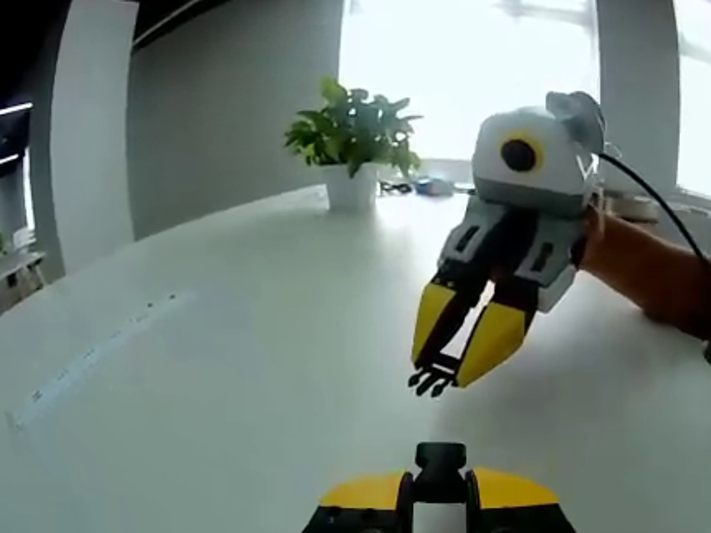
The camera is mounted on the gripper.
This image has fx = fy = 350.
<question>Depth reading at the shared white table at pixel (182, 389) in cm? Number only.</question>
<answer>23.7</answer>
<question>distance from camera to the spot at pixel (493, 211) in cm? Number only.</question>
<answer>22.4</answer>
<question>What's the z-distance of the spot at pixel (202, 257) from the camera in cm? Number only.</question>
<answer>59.8</answer>
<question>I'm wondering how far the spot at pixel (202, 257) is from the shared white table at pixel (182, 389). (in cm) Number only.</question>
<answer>40.4</answer>
